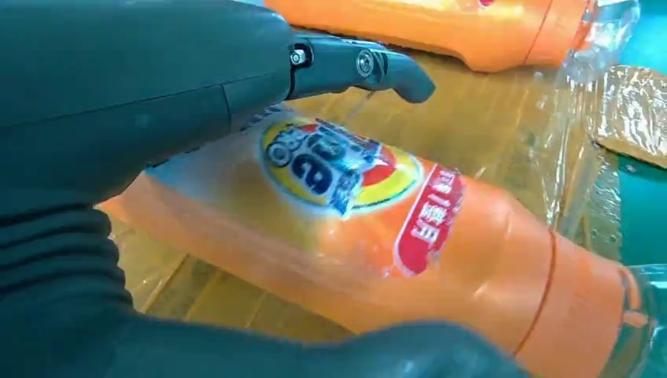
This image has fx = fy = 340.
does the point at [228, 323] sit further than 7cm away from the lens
yes
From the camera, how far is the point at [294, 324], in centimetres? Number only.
11.6
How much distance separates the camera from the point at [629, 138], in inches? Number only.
6.6
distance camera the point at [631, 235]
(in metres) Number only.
0.139
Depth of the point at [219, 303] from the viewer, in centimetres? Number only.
12.0
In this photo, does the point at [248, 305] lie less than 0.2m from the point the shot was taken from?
yes
